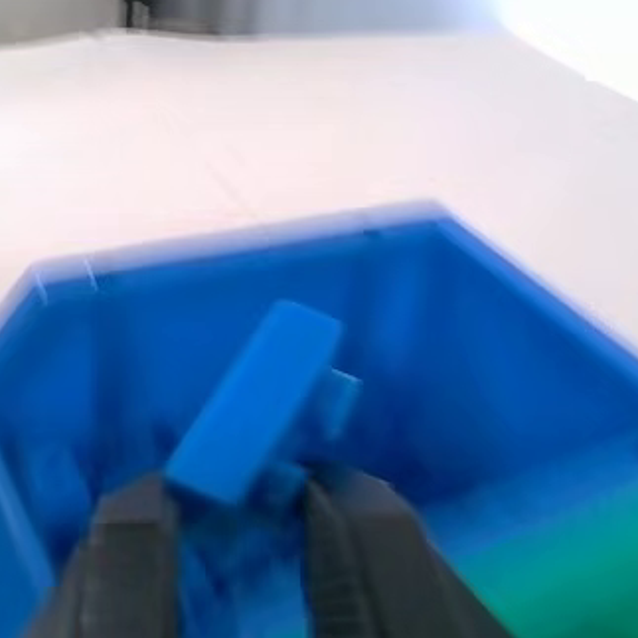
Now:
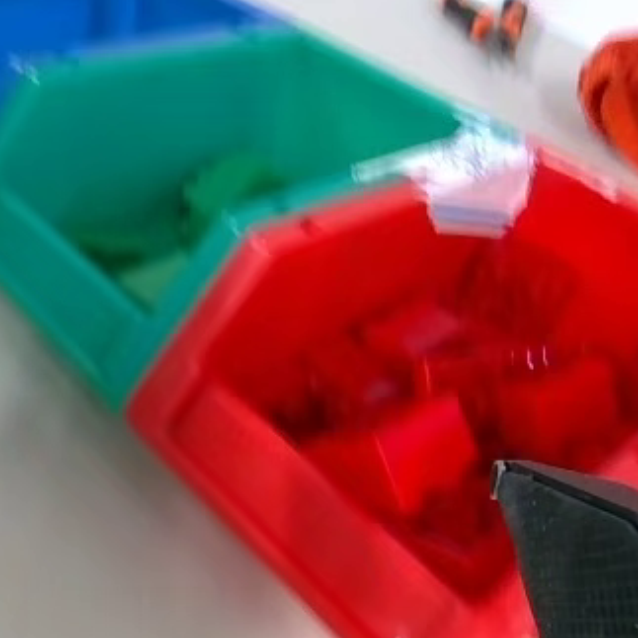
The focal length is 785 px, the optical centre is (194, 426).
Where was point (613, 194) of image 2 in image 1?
out of view
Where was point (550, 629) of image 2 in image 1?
on the gripper
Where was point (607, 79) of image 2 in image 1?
out of view
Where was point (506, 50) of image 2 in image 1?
out of view
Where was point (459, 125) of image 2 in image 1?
out of view
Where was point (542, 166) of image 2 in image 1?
out of view
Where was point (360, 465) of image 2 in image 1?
out of view
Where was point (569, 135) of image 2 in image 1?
out of view
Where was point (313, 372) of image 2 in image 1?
out of view
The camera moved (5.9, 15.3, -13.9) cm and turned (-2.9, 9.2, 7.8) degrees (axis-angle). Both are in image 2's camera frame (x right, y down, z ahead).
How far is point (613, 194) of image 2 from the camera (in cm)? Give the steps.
In image 1: out of view, so can't triangulate
Depth ≈ 28.0 cm
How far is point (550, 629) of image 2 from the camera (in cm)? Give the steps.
In image 1: it moves with the camera, so can't triangulate
Depth ≈ 9.0 cm
